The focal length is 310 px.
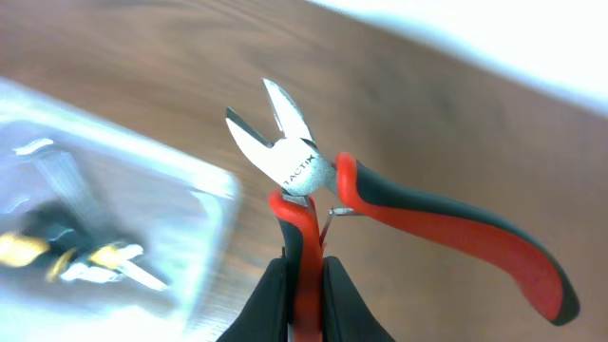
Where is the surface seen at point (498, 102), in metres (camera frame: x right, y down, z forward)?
(0.254, -0.087, 0.395)

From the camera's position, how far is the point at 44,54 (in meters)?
0.350

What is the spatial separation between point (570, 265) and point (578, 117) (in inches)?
7.56

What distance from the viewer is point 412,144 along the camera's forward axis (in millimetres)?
371

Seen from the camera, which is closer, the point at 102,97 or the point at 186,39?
the point at 102,97

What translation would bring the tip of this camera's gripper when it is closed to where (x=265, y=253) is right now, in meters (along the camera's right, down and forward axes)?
(-0.038, 0.055, 0.235)

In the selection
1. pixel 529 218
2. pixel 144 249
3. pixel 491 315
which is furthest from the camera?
pixel 529 218

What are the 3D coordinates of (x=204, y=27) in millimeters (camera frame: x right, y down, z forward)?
(-118, -175, 377)

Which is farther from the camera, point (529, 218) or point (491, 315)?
point (529, 218)

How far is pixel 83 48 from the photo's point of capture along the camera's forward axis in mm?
356

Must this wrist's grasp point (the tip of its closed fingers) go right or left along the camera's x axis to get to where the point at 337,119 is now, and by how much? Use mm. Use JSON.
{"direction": "right", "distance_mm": 44}

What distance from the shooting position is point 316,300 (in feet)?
0.256

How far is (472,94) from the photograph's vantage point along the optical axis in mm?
393

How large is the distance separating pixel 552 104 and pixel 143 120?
0.512 m

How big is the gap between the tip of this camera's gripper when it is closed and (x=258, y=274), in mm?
246

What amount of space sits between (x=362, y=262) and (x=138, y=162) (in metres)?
0.268

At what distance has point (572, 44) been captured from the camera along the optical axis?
345 mm

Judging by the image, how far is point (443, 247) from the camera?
35.0cm

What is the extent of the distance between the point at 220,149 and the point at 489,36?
34.9 centimetres

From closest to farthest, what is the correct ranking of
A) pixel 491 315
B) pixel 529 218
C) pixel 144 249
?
1. pixel 144 249
2. pixel 491 315
3. pixel 529 218

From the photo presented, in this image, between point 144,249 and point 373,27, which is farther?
point 373,27

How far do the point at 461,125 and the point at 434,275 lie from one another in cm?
18.5

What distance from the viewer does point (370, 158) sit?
0.363 m

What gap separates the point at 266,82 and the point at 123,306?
284mm

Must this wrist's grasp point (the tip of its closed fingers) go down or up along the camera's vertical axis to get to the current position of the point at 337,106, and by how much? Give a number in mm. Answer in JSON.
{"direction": "up", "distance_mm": 110}

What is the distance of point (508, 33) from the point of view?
357mm

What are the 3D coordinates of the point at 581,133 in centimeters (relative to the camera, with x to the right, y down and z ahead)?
(36.5, -4.7, 39.7)
